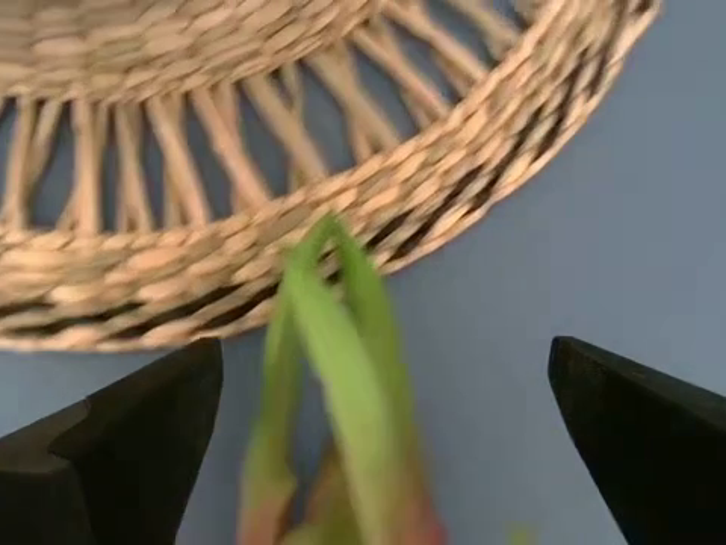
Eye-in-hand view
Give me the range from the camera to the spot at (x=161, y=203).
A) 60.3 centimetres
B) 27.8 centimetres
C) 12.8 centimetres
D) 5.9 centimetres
C
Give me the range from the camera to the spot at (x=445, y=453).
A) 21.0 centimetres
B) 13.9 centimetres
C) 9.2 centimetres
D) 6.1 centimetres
B
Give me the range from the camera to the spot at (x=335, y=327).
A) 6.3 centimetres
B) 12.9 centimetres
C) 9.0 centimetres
C
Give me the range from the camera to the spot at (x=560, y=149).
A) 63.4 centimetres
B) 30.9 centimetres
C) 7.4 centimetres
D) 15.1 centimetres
D
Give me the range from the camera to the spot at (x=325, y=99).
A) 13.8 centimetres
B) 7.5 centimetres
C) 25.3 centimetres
A
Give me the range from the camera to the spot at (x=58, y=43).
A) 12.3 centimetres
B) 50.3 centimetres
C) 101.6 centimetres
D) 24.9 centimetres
A
